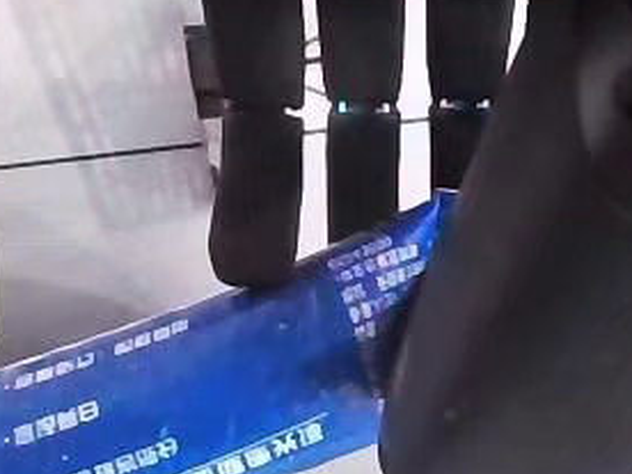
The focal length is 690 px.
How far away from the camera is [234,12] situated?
12.6cm

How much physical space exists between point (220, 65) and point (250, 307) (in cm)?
4.6

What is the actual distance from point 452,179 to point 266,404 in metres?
0.056

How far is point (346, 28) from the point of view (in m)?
0.134

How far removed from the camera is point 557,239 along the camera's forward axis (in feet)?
0.192

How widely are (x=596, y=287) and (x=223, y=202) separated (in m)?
0.085

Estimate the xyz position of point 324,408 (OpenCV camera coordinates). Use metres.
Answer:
(0.002, 0.028, 0.118)

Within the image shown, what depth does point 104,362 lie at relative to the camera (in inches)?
4.79

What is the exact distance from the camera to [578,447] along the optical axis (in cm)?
7.4

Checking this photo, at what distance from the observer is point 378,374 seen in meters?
0.117

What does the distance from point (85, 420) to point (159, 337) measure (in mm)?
16

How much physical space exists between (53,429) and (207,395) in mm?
22

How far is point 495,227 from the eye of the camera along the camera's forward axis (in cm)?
6.5

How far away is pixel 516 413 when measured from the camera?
75 mm

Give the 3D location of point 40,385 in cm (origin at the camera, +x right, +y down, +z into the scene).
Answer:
(-4.2, 2.3, 12.2)

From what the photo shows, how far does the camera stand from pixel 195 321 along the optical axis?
0.413 ft

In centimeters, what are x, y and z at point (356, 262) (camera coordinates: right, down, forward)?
(0.8, 0.4, 12.8)
